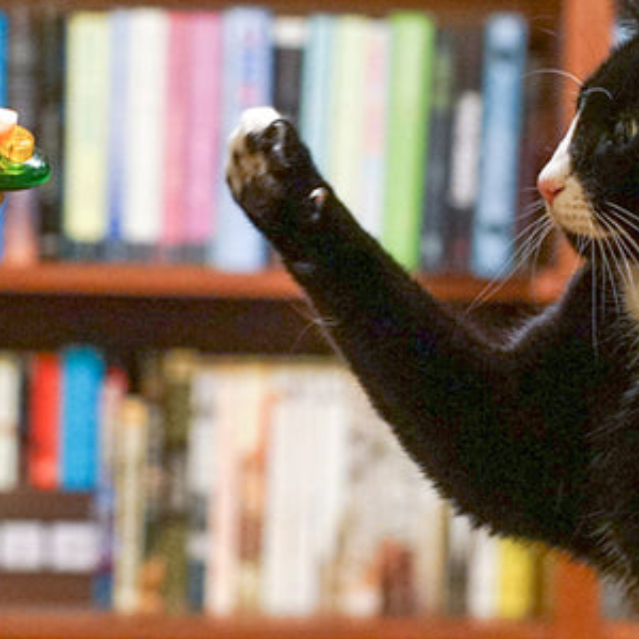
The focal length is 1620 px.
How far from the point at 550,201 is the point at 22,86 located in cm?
103

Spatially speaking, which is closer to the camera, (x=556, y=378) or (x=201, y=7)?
(x=556, y=378)

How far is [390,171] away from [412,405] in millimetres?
959

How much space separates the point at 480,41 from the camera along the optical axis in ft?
5.46

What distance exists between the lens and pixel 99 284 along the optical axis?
1.63 metres

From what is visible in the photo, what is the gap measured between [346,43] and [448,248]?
0.76 ft

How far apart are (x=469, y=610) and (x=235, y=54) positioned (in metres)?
0.62

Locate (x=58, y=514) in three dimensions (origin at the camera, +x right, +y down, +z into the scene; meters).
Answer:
(-0.26, 0.20, 1.64)

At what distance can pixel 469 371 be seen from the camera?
727 mm

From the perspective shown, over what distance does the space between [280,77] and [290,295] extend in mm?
221

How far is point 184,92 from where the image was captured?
167 centimetres

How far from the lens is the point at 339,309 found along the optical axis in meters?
0.73

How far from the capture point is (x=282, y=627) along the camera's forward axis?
1607mm

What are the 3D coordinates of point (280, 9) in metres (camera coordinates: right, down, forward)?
(-0.04, -0.35, 1.88)

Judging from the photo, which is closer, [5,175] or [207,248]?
[5,175]

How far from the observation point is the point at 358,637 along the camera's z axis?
63.0 inches

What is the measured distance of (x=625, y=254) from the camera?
0.71 meters

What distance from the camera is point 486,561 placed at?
1.66 metres

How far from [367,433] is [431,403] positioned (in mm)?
947

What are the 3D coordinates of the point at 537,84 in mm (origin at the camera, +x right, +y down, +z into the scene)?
(224, -241, 1677)

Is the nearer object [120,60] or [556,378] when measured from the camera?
[556,378]
